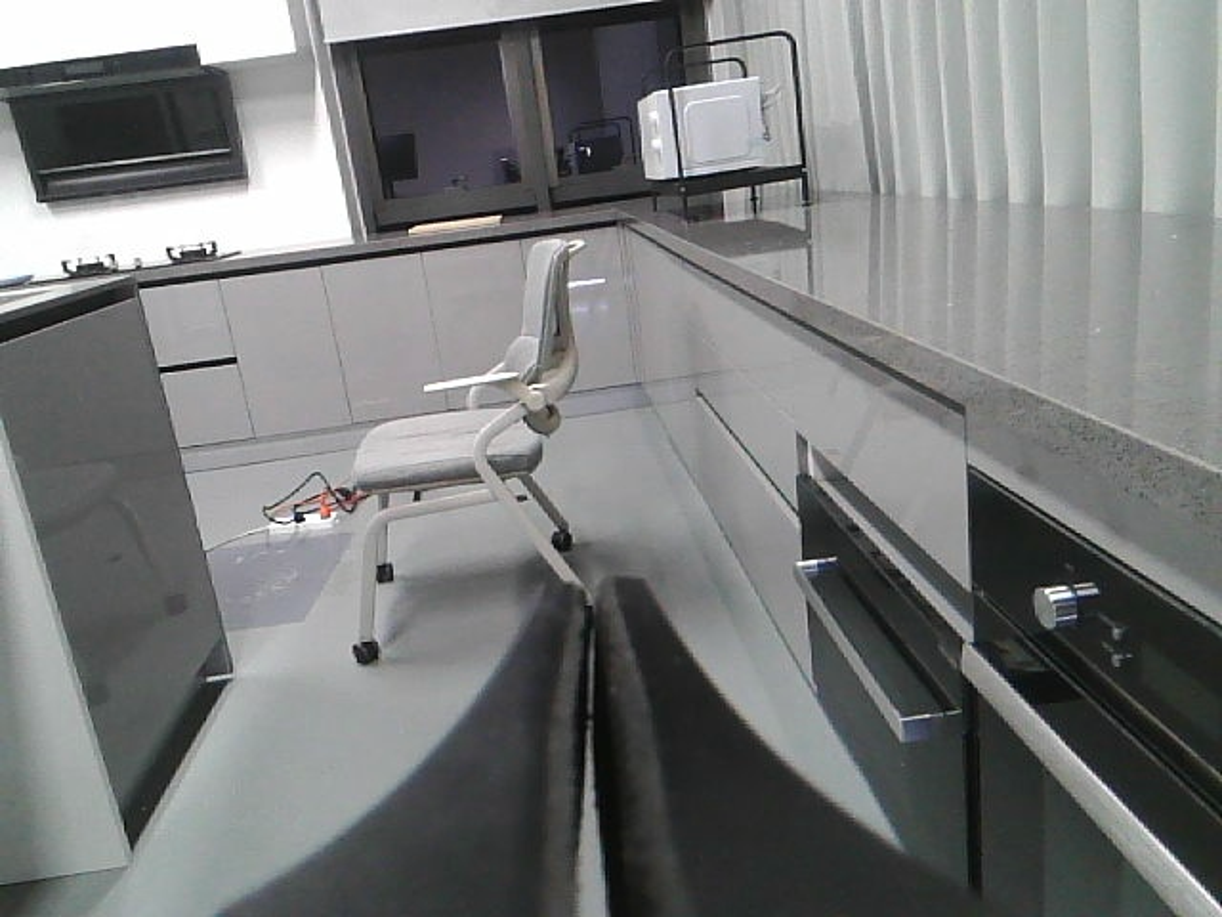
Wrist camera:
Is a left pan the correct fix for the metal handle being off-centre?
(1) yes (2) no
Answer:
(2)
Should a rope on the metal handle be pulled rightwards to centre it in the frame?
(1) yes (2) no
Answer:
(2)
